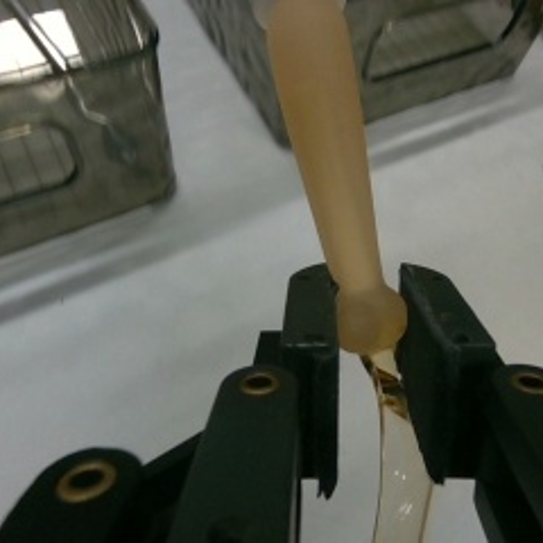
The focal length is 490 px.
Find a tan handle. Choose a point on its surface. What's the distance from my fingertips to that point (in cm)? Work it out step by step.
Where the fingertips would meet: at (367, 304), depth ≈ 11.4 cm
Tan handle: at (306, 35), depth ≈ 8.9 cm
Ahead = object depth − fingertip depth = 8.9 − 11.4 = -2.5 cm
Right of the fingertips ≈ -1.3 cm
Down from the fingertips ≈ -5.1 cm
Total distance = √(ahead² + right² + down²) = √((-2.5)² + (-1.3)² + (-5.1)²) = 5.8 cm
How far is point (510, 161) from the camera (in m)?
0.247
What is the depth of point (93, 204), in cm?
18.5
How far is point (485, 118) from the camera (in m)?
0.258
